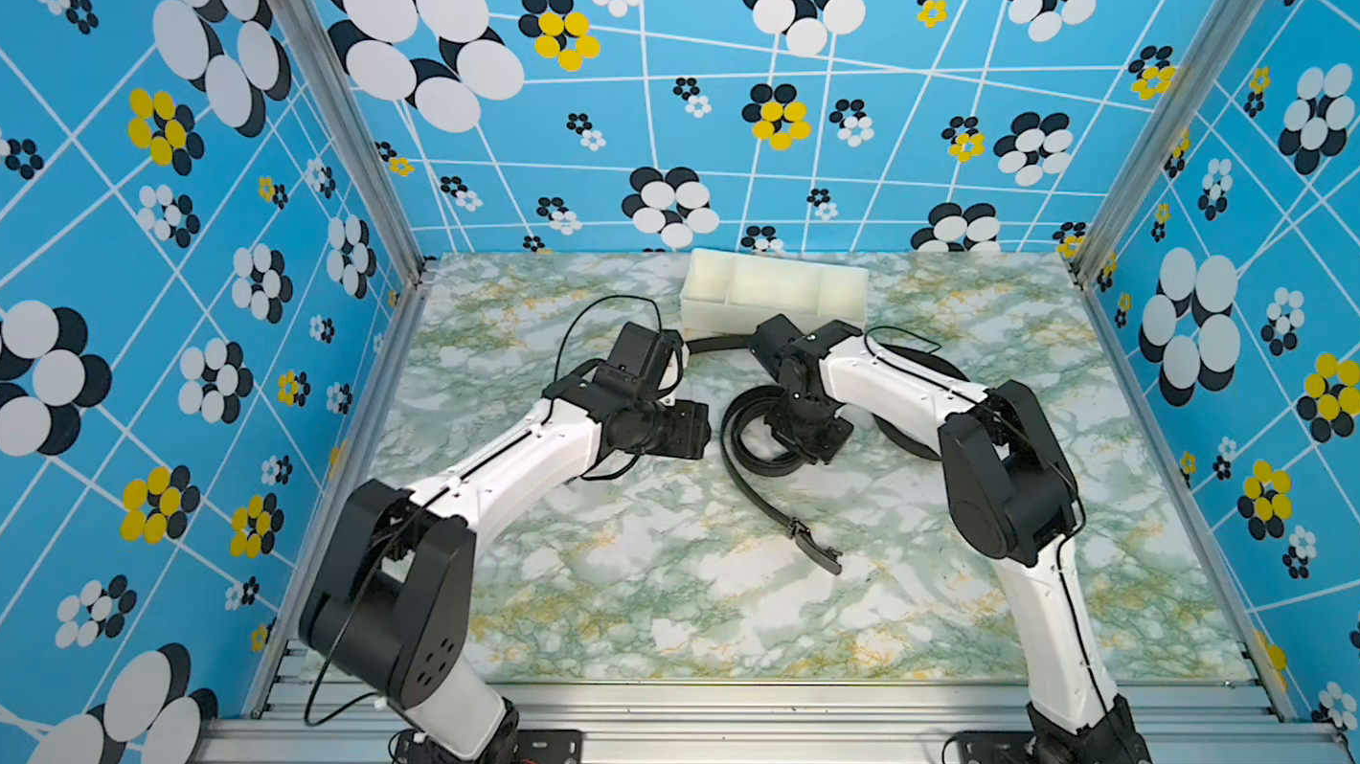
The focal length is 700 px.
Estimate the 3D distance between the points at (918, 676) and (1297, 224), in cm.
69.3
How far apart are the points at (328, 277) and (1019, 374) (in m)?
1.045
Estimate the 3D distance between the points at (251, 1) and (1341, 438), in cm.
135.4
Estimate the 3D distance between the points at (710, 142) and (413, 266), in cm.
57.7
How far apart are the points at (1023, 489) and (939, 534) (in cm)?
36.9
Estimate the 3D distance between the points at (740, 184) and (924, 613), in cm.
67.9
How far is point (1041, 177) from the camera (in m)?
1.126
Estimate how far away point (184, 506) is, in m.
0.739
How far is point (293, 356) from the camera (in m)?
0.905
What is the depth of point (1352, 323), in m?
0.750
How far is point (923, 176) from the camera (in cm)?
114.0
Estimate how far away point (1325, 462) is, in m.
0.792
